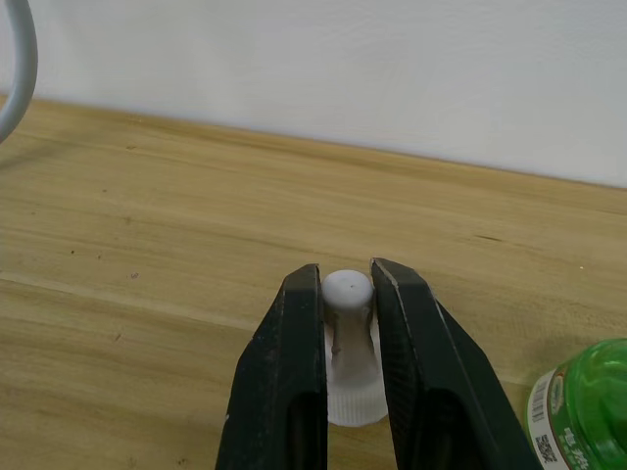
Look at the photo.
Input: Depth reading at the small white cap seen at (348,338)?
Output: 9.5 centimetres.
Input: What distance separates the point at (175,156) from the camera?
Output: 26.1 centimetres.
Input: In terms of depth, which comes first from the camera: the point at (367,26) or the point at (316,174)?
Output: The point at (367,26).
Input: Estimate depth: the point at (518,168).
Output: 26.4 centimetres.
Input: Depth reading at the point at (304,161)?
Output: 26.9 centimetres.
Input: For this image, determine the depth of the point at (372,196).
Output: 24.7 centimetres.
